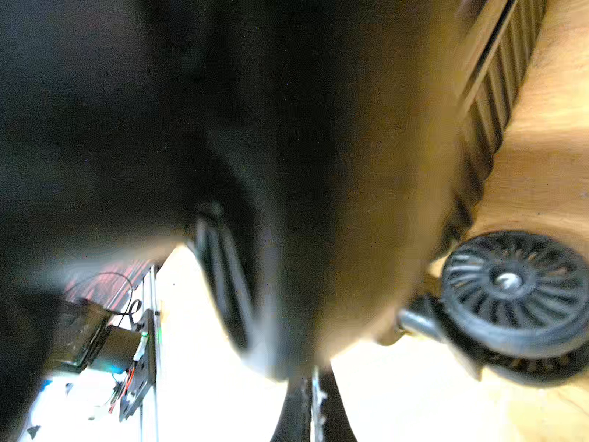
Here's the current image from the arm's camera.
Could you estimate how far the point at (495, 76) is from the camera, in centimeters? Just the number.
13.6
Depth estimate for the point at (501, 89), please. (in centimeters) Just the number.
14.9
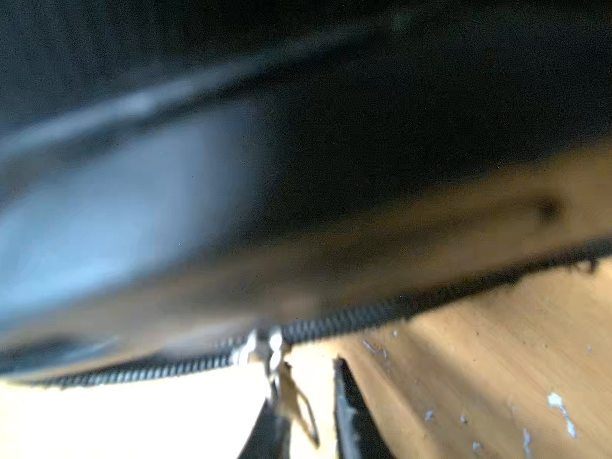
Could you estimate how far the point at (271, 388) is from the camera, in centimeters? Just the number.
8.1
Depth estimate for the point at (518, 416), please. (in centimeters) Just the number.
12.9
